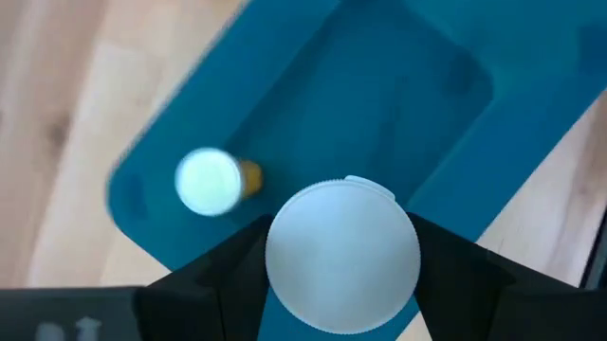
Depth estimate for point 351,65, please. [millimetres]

About 182 millimetres

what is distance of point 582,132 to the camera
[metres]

About 0.180 metres

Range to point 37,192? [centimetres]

About 19.1 centimetres

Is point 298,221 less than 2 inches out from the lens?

Nope

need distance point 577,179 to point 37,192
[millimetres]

About 331 millimetres

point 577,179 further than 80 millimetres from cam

Yep

